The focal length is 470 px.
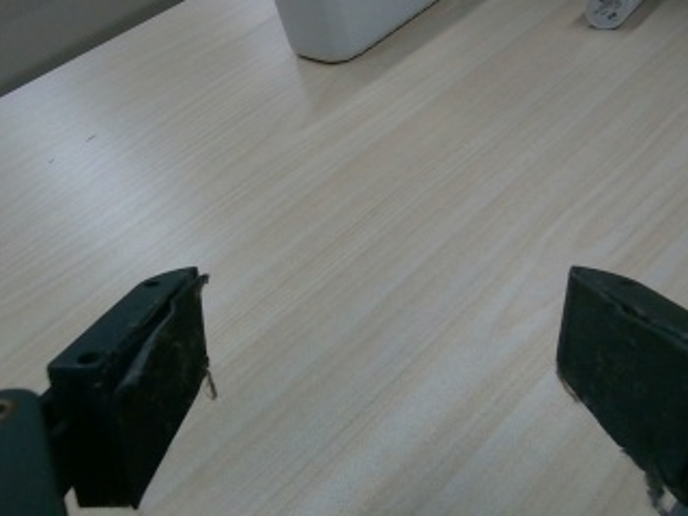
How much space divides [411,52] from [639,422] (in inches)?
11.89

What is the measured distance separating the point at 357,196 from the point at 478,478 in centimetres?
14.1

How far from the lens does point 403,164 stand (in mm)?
245

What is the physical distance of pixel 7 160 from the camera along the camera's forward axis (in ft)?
1.182

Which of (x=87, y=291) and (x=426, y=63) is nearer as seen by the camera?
(x=87, y=291)

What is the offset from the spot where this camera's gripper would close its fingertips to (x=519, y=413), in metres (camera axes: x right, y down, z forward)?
(0.046, 0.042, 0.035)

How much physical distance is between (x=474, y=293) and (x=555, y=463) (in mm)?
66

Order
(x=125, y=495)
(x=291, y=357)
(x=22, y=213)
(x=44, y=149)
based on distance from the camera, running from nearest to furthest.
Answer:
(x=125, y=495)
(x=291, y=357)
(x=22, y=213)
(x=44, y=149)

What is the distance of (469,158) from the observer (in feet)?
0.777

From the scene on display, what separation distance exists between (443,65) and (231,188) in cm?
16.0

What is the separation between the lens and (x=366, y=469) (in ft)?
0.482

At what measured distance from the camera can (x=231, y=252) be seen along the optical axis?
0.750 feet

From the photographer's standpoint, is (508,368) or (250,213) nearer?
(508,368)

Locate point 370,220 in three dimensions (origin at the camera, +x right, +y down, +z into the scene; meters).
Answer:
(0.013, -0.018, 0.222)

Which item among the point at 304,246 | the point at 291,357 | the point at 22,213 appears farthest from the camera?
the point at 22,213

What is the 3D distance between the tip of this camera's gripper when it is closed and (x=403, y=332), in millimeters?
68

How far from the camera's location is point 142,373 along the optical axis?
0.070 metres

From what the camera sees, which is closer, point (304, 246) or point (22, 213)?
point (304, 246)

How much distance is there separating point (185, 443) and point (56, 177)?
0.798ft

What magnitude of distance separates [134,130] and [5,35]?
5.192 feet

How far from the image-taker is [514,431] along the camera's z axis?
0.475 feet

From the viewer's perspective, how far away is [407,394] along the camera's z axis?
16.0 cm

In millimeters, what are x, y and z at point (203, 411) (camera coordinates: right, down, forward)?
(-52, 57, 173)

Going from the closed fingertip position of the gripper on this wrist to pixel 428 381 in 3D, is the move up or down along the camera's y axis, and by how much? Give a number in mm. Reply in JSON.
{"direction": "down", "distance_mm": 35}

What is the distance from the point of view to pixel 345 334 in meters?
0.182

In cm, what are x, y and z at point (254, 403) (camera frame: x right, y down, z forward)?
(-3.3, 5.3, 17.1)

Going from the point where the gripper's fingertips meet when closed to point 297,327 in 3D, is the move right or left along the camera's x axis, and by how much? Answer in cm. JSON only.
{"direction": "left", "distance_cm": 2.8}
